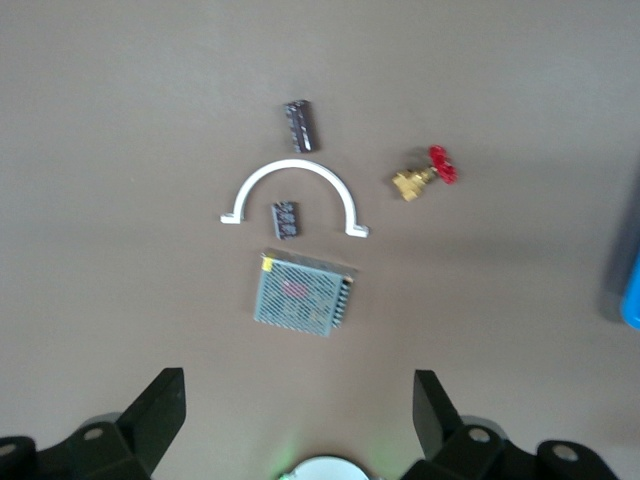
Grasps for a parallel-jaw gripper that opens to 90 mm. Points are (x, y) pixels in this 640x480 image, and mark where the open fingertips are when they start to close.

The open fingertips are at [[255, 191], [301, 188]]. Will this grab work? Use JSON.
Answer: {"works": false, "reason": "misses"}

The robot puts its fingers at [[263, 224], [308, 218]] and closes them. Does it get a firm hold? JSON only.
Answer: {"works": true}

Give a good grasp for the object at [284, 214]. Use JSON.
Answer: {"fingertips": [[268, 222], [303, 218]]}

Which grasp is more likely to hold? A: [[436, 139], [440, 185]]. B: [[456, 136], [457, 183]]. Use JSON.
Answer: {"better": "A", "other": "slips"}

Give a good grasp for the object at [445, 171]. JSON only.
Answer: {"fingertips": [[424, 171], [454, 154]]}

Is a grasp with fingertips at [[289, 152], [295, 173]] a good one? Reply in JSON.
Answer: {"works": true}

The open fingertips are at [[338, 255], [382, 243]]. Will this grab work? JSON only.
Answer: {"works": false, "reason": "misses"}

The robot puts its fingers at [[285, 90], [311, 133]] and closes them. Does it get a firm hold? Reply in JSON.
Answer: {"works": false, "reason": "finger_hits_object"}

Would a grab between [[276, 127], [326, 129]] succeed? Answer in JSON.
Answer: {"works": true}

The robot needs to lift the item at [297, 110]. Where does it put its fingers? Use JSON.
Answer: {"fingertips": [[285, 130], [318, 124]]}

